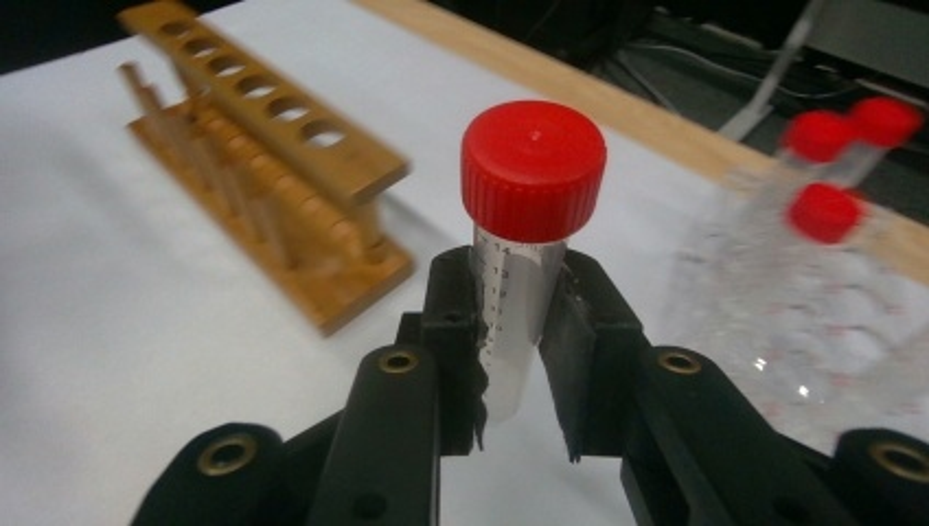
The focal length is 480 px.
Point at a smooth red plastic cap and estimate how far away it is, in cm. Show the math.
Position in the image: (886, 117)
Opposite edges: (864, 139), (902, 102)
Apparent size = √((902 − 864)² + (139 − 102)²) = 53 px
Actual size ≈ 2.1 cm
Depth = focal length × actual size ÷ apparent size = 480 × 2.1 ÷ 53 = 19.0 cm
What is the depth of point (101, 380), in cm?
23.9
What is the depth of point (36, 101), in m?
0.385
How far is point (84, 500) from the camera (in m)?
0.204
